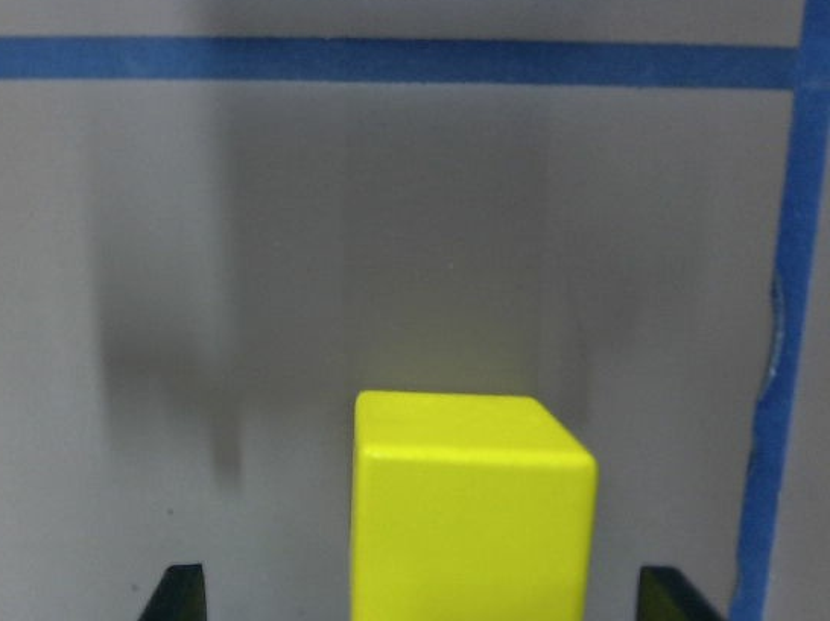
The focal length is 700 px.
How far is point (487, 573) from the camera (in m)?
0.143
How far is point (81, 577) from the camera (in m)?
0.200
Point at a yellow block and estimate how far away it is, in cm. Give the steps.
Pixel: (472, 536)
Edge pixels: (351, 529), (590, 538)
Apparent span = √((590 − 351)² + (538 − 529)²) = 239 px
Real span ≈ 4.8 cm
Depth = focal length × real span ÷ apparent span = 700 × 4.8 ÷ 239 = 14.1 cm
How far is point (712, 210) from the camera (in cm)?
17.8
